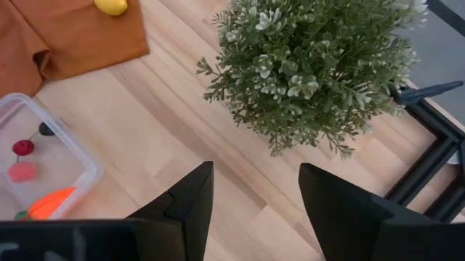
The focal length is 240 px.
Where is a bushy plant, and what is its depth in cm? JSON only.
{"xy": [319, 65], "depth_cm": 17.5}
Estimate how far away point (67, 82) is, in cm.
38.6
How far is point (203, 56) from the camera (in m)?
0.38
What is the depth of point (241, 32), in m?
0.18
